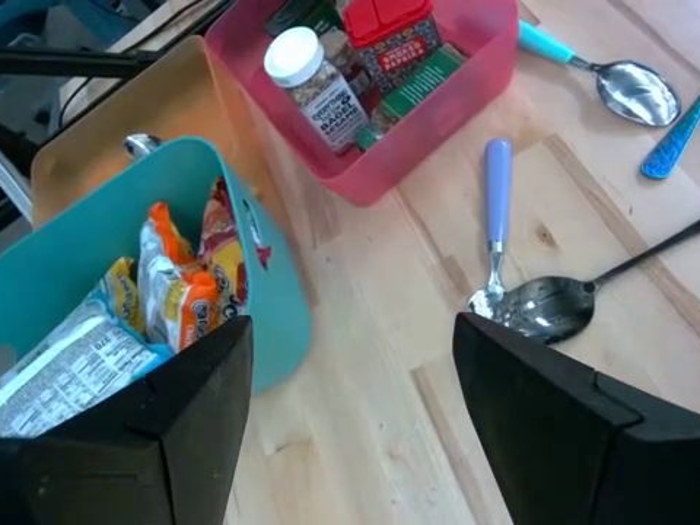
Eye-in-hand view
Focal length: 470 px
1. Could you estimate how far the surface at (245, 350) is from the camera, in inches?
About 3.8 inches from the camera.
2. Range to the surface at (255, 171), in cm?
46.9 centimetres or so.
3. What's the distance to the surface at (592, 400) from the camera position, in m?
Roughly 0.071 metres.
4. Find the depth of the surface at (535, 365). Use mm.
It's 84 millimetres away.
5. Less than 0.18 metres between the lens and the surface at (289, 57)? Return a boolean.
False
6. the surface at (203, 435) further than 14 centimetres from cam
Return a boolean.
False
